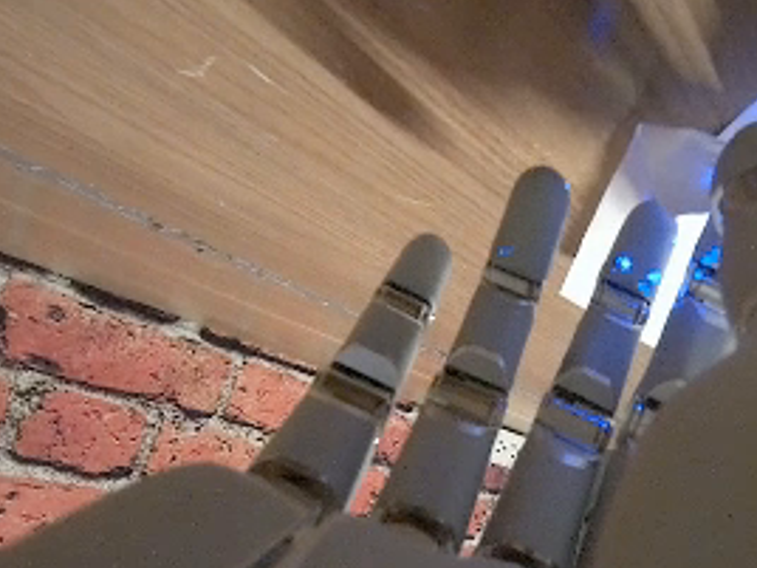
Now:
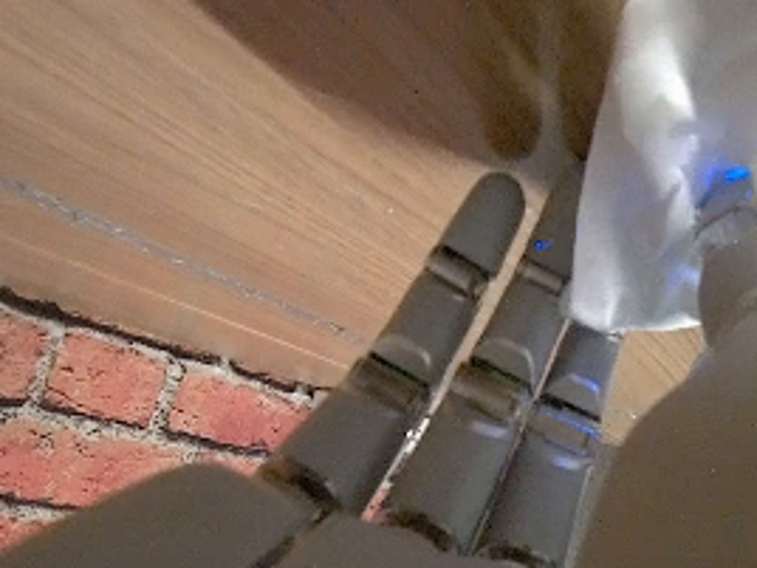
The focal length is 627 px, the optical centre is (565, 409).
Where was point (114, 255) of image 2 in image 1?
[274, 293]
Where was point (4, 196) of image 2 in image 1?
[214, 261]
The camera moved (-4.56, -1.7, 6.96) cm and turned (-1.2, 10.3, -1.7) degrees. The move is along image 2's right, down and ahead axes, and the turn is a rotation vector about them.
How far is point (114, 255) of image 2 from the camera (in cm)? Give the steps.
In image 1: (274, 293)
Lens distortion: small, but non-square pixels can throw off triangulation
Depth ≈ 18.2 cm
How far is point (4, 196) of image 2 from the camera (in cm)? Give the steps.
In image 1: (214, 261)
Lens distortion: small, but non-square pixels can throw off triangulation
Depth ≈ 15.5 cm
